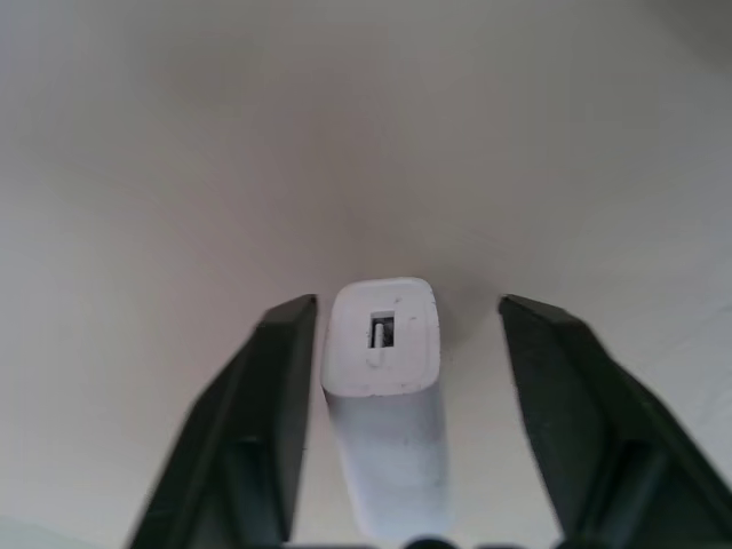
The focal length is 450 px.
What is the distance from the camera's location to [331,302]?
11.4cm

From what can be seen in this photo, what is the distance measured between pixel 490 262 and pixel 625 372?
0.040 m

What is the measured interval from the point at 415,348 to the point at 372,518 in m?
0.042

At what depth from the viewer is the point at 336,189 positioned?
0.099 meters

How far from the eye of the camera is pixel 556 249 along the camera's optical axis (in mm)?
101

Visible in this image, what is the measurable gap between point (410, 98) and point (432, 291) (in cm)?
4.5

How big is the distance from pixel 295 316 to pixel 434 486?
4.7 cm

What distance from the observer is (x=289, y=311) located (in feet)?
0.319

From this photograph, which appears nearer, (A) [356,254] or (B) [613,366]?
(B) [613,366]

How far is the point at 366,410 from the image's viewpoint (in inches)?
3.25

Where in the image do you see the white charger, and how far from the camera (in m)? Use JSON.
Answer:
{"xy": [383, 395], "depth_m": 0.081}

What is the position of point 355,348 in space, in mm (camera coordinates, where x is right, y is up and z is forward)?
(-3, -15, 92)

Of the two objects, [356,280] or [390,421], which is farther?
[356,280]

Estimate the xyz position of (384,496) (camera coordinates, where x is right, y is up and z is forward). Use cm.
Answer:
(0.4, -4.8, 9.7)

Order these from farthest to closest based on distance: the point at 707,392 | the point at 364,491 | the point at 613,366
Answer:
1. the point at 707,392
2. the point at 364,491
3. the point at 613,366

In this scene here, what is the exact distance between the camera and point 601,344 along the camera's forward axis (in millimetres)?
76

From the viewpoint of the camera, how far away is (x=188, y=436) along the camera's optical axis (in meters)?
0.068

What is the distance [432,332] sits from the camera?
0.307 ft
